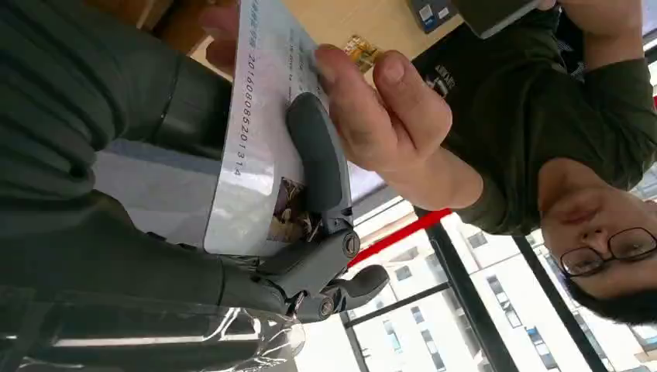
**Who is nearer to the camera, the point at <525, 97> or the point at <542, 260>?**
The point at <525, 97>.

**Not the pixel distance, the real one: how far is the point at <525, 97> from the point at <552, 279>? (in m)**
2.61 m.

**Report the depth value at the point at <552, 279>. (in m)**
2.62 m.

